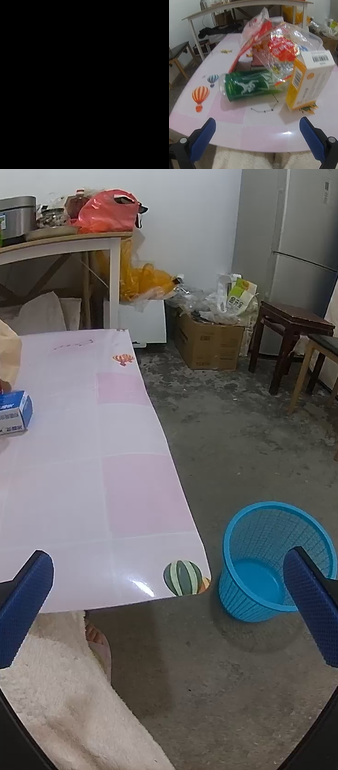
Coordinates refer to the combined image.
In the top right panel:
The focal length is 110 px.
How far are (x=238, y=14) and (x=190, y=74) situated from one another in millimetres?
1398

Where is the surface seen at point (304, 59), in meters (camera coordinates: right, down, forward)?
(0.078, -0.038, 0.144)

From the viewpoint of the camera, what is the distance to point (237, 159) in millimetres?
179

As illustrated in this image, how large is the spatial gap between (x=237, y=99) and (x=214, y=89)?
90mm

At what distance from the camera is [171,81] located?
1.20 metres

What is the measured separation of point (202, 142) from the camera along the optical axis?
69 millimetres

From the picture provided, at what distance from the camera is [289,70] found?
0.22 metres

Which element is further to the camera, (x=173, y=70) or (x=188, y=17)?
(x=173, y=70)

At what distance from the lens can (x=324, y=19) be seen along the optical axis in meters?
1.52

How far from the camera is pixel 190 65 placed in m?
1.48

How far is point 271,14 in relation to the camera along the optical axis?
1487 mm

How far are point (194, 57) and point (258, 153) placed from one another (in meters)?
1.48

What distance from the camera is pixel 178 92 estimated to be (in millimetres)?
1054

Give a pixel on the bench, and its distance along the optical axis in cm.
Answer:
(260, 131), 19.2 cm

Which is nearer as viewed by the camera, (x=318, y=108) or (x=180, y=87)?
(x=318, y=108)

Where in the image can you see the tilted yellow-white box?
[310, 82]

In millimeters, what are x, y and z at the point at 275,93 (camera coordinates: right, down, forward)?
(51, 20, 236)

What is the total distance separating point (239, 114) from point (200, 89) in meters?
0.16

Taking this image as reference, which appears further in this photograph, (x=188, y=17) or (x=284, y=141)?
(x=188, y=17)
